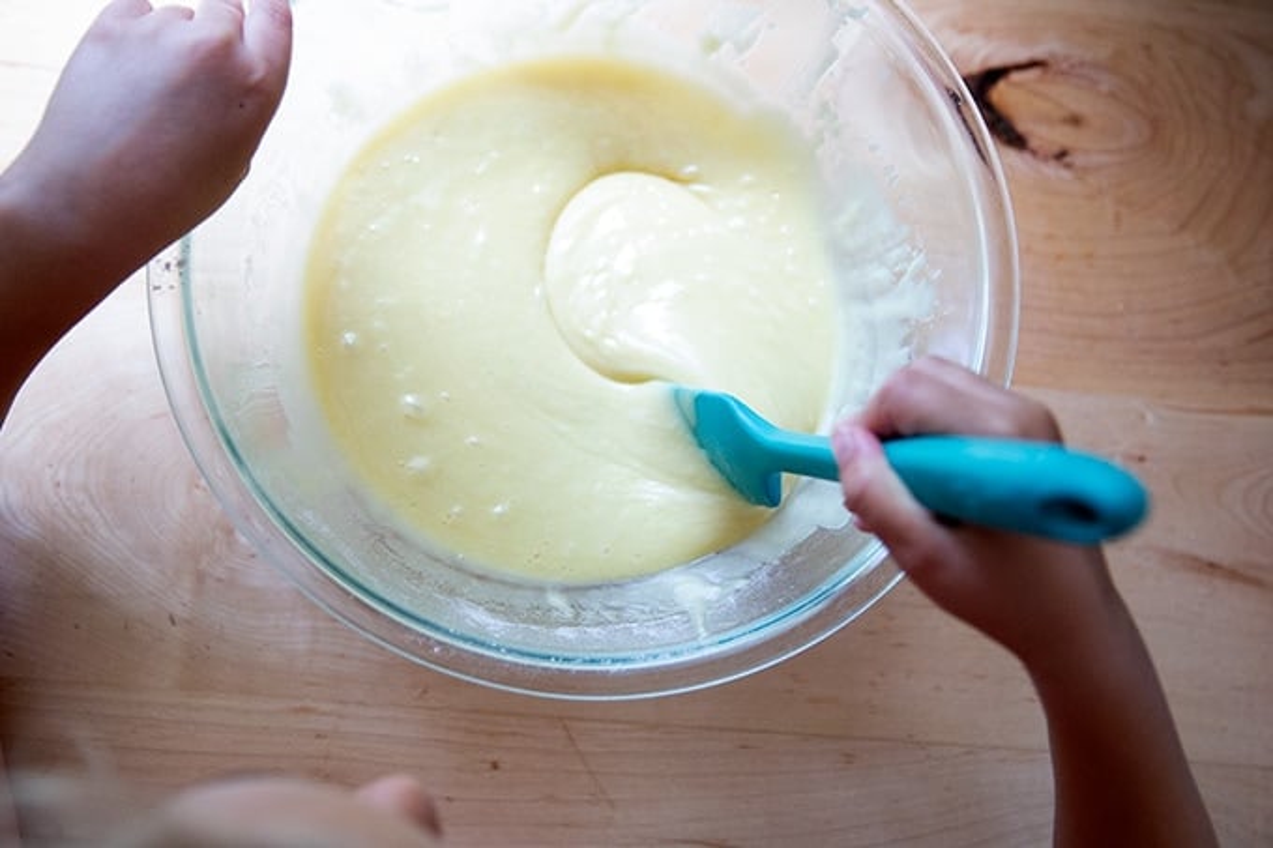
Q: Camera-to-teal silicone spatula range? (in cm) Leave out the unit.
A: 62.0
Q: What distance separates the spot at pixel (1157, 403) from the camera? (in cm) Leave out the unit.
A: 87.0
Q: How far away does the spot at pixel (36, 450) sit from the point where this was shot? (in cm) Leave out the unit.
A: 80.6
